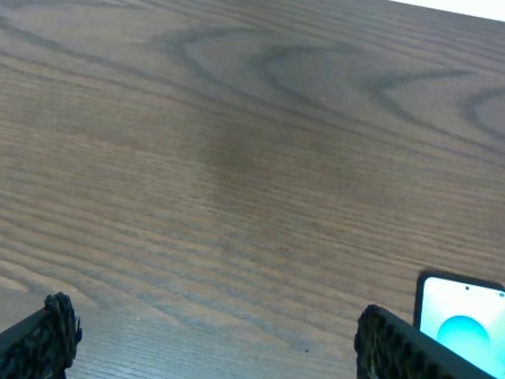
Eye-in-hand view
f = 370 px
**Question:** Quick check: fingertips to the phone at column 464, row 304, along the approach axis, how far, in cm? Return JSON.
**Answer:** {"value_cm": 16.0}

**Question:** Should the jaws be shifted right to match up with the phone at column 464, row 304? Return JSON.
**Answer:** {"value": true}

